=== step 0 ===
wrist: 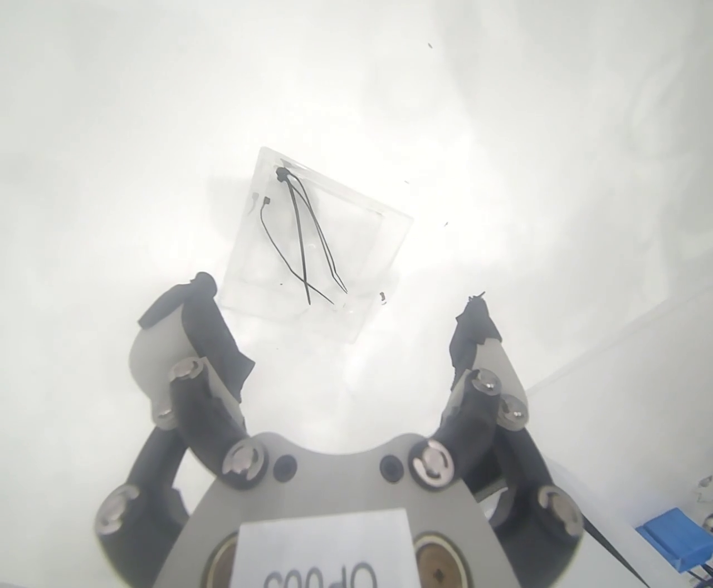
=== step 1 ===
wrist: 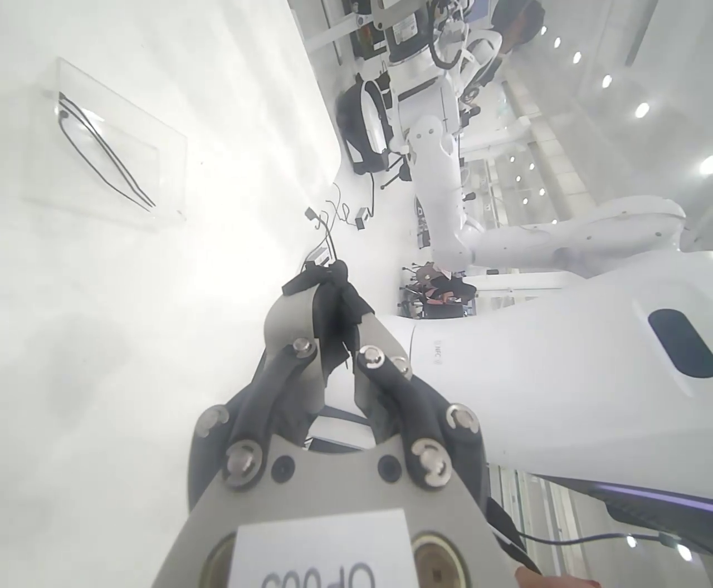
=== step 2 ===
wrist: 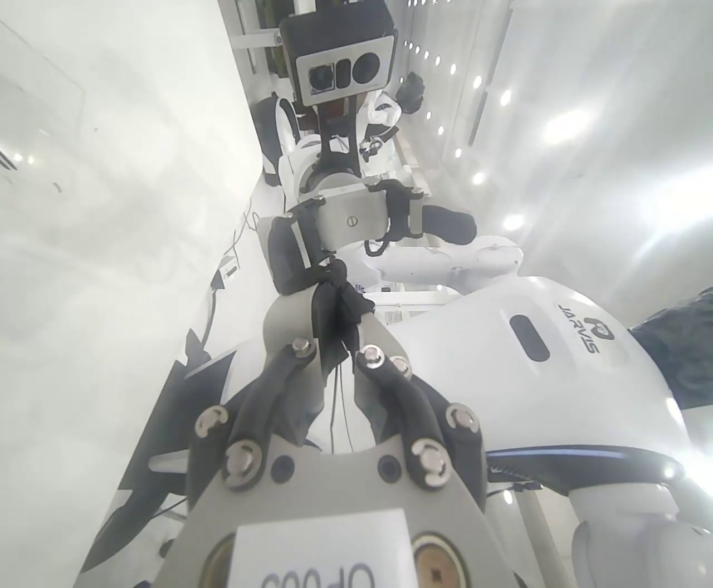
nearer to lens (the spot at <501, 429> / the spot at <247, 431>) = spot at <247, 431>
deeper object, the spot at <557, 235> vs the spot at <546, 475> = spot at <557, 235>
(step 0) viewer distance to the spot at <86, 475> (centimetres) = 22.3
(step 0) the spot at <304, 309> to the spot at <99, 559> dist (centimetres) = 35.6
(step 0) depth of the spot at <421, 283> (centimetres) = 21.4
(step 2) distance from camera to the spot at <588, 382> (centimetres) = 28.5
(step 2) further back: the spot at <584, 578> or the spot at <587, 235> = spot at <587, 235>
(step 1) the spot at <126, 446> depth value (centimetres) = 23.1
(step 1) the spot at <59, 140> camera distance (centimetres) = 20.1
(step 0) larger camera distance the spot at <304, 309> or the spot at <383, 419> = spot at <383, 419>
